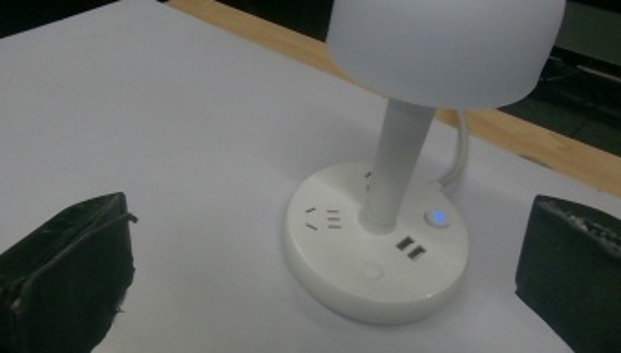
Query: How far is the lamp at (408, 150) from where the picture was taken?
Result: Approx. 21 centimeters.
Query: How far is the spot at (178, 231) from where the picture was taken?
Result: Approx. 27 centimeters.
Query: How far is the spot at (570, 169) from where the picture was taken?
Result: Approx. 40 centimeters.
Query: How far is the spot at (199, 59) from where the picture was taken?
Result: Approx. 44 centimeters.
Query: How far is the spot at (86, 216) from where the picture was taken?
Result: Approx. 7 centimeters.
Query: How far is the spot at (212, 37) from where the picture was taken?
Result: Approx. 49 centimeters.
Query: Need depth of the spot at (543, 32) from the camera.
Result: Approx. 15 centimeters.
Query: Does the spot at (406, 315) fall at a range of less than 40 centimeters from the camera? Answer yes or no.
Result: Yes.
